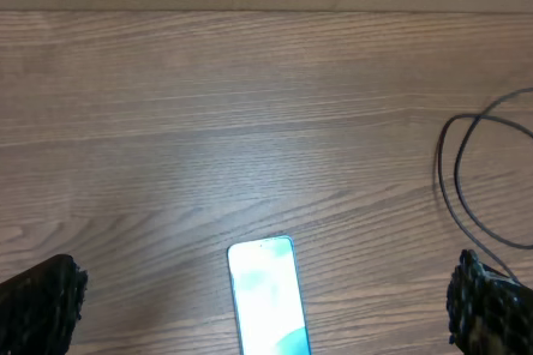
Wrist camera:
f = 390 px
right of the claw: the phone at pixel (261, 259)?
A) Yes
B) No
Answer:
B) No
Going 200 mm along the direction the fingers point: short of the phone still?
A) No
B) Yes
Answer:
B) Yes
